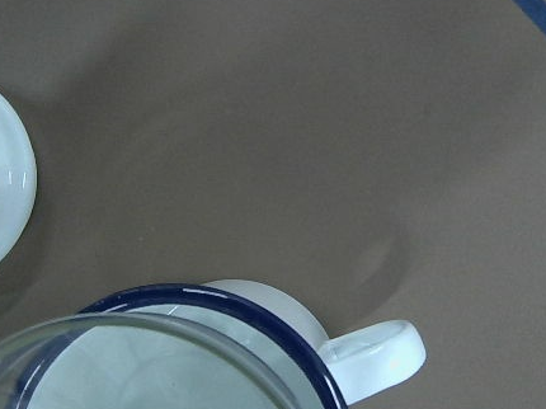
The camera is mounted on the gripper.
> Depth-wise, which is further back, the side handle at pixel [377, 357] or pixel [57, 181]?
Pixel [57, 181].
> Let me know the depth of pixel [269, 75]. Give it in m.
0.276 m.
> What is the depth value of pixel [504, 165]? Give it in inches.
10.2 in.
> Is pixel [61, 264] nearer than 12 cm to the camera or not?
No.
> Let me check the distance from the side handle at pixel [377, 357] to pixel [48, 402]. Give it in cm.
11.1 cm.
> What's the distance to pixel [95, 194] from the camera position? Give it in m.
0.286 m.
